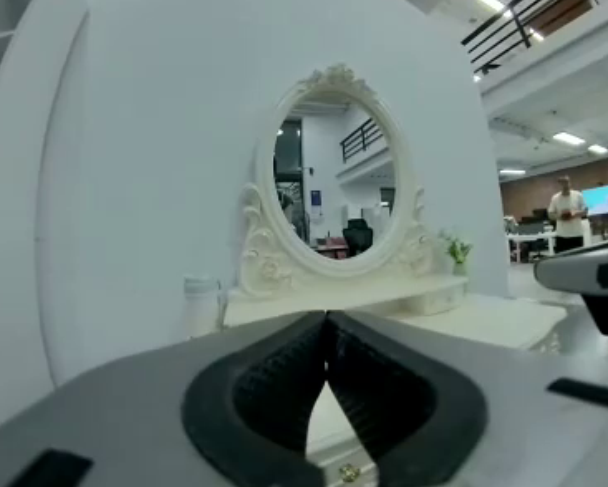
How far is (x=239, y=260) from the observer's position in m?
0.704

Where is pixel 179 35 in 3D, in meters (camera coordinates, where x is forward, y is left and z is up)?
(0.623, 0.454, 0.693)

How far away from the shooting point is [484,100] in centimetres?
252.7

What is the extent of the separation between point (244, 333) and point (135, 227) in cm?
73.6

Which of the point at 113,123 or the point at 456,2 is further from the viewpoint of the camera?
the point at 456,2

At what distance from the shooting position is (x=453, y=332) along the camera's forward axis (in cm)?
58.9

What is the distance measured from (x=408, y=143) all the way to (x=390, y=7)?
2.652 ft

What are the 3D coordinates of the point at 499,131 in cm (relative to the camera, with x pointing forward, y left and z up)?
(306.6, -319.1, 166.3)

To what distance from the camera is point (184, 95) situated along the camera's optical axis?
2.152 feet

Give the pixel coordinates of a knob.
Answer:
(348, 471)

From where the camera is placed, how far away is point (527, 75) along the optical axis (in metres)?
1.801

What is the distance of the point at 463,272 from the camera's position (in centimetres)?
82.6

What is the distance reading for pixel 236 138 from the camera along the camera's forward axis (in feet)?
2.330

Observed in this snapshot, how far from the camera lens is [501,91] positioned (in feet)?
7.361

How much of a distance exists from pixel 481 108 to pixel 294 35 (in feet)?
3.434

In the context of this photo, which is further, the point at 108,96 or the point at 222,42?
the point at 222,42

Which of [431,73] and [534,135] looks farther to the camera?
[534,135]

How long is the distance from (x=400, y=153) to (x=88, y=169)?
1.039m
